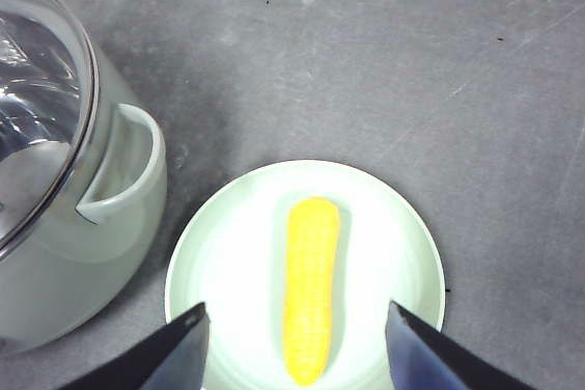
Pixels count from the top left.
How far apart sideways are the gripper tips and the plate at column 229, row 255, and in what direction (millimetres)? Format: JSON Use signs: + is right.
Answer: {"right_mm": -54}
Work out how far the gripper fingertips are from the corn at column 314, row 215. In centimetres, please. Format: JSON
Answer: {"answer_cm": 20.6}
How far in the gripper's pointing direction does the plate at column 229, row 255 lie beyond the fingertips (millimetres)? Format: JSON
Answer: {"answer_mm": 217}
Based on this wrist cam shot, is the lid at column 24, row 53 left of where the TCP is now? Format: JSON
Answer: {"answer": true}
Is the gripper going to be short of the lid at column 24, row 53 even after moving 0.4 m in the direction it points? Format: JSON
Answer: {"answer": false}
